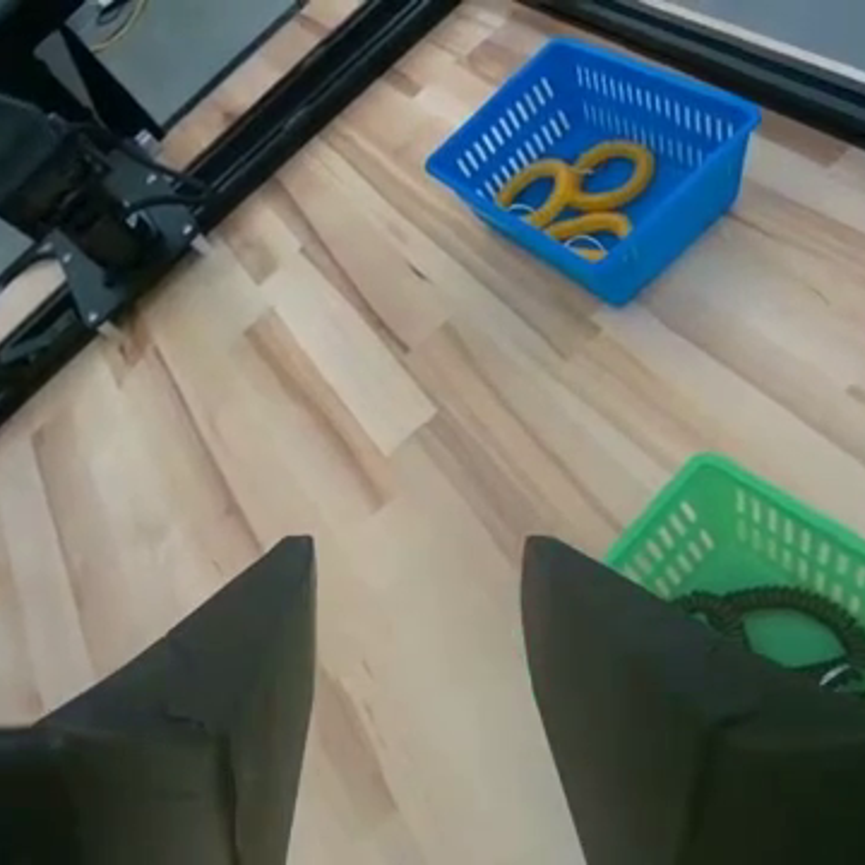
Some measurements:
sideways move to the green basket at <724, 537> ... right: 14.9 centimeters
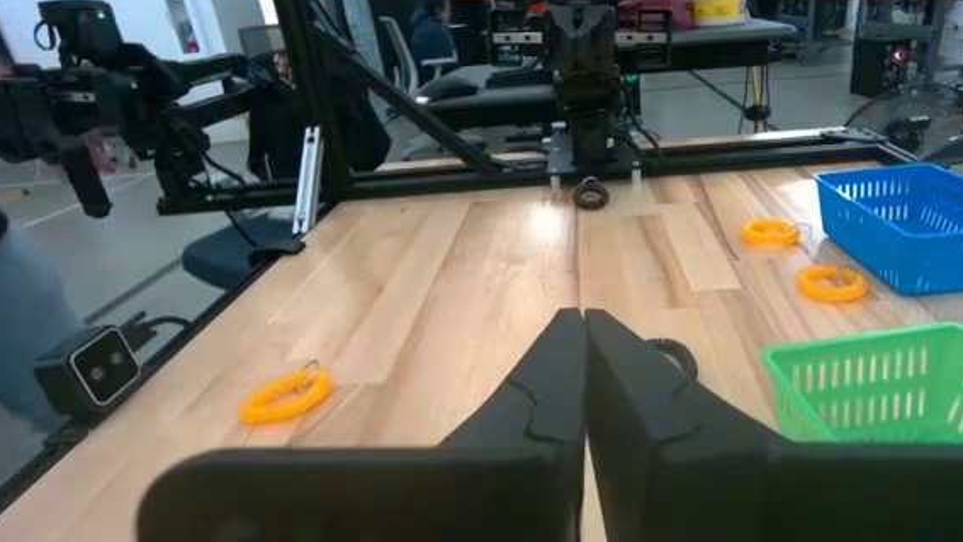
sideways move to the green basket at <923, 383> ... right: 20.1 centimeters
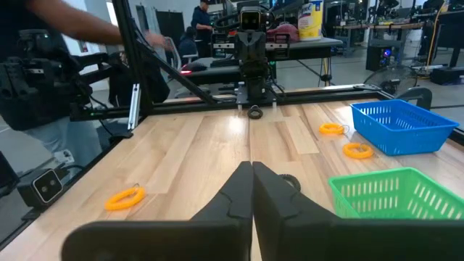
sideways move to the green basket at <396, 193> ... right: 20.1 centimeters
